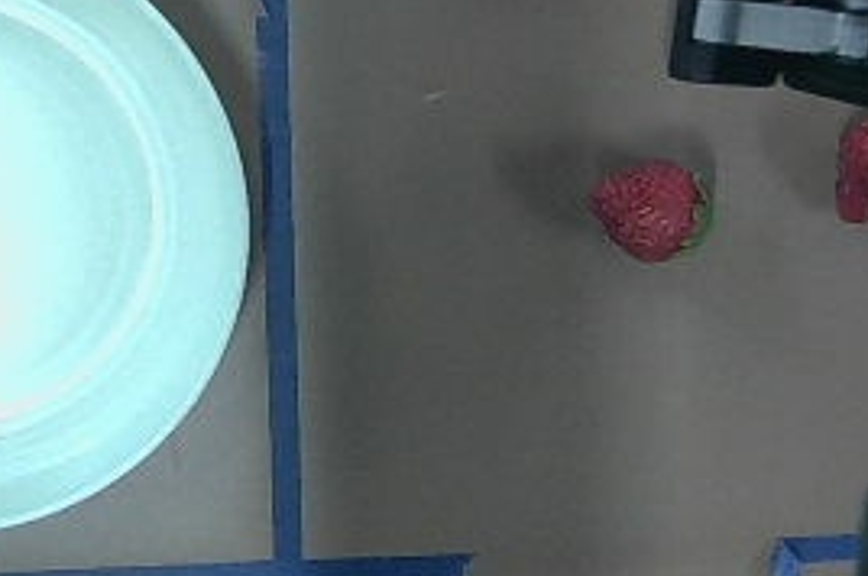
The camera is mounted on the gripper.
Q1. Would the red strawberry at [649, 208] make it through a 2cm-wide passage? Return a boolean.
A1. False

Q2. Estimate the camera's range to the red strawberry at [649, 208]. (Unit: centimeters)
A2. The red strawberry at [649, 208] appears at a camera distance of 45.7cm.

